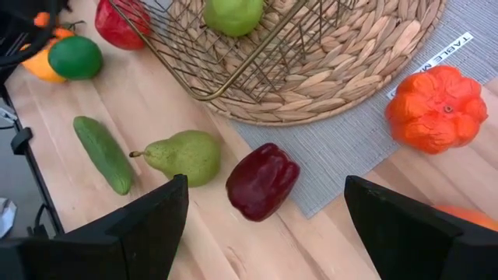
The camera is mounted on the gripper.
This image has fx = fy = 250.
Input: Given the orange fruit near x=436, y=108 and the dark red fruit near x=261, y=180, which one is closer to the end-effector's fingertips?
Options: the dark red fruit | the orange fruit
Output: the dark red fruit
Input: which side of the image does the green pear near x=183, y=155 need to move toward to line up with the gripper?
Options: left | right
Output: right
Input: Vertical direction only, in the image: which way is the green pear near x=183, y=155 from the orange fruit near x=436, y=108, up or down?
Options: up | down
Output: down
